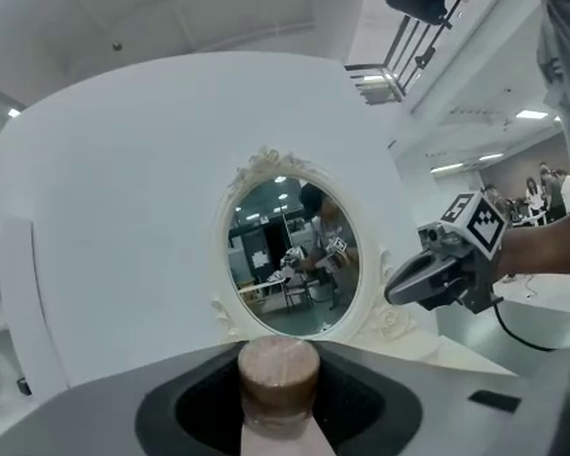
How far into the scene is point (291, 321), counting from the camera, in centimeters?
around 61 centimeters
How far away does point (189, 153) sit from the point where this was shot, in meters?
around 0.67 meters
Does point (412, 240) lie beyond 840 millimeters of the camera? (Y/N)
N
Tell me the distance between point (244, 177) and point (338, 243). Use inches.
around 15 inches
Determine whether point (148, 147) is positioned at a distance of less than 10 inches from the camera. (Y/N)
N
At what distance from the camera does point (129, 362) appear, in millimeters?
around 579 millimeters
